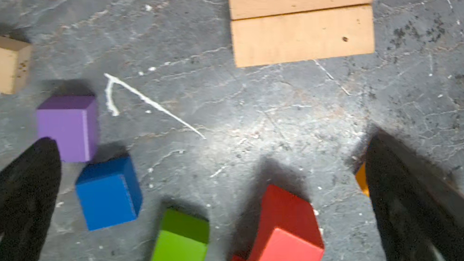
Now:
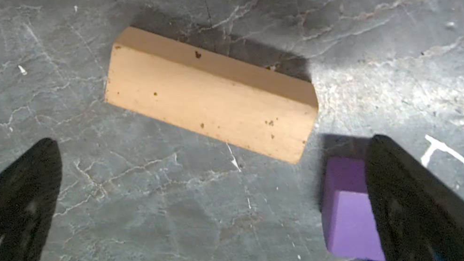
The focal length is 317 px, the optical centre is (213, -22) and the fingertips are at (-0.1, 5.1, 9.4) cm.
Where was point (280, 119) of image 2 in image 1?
out of view
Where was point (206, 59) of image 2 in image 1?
out of view
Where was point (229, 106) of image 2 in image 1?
out of view
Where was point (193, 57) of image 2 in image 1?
out of view
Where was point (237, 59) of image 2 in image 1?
out of view
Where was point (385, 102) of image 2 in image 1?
[77, 52]
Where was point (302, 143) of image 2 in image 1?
[11, 78]
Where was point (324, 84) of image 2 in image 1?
[39, 44]
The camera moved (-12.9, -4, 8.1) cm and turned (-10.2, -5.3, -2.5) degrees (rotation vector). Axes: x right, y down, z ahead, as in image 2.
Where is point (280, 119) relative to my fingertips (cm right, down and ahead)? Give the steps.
Match in image 1: out of view, so can't triangulate
Depth by eye: about 11.1 cm
Right of the camera: about 2.4 cm
Down from the camera: about 4.6 cm
From the fingertips = (right, down, depth) - fingertips = (2.4, 4.6, 11.1) - (-0.1, 5.1, 9.4) = (2.5, -0.5, 1.7) cm
Is that point where the fingertips would close? no
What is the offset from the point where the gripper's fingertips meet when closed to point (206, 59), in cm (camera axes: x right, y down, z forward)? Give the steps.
Match in image 1: out of view, so can't triangulate
Depth by eye: about 11.7 cm
Right of the camera: about -0.2 cm
Down from the camera: about 2.8 cm
From the fingertips = (right, down, depth) - fingertips = (-0.2, 2.8, 11.7) - (-0.1, 5.1, 9.4) = (-0.1, -2.3, 2.3) cm
Is that point where the fingertips would close? no
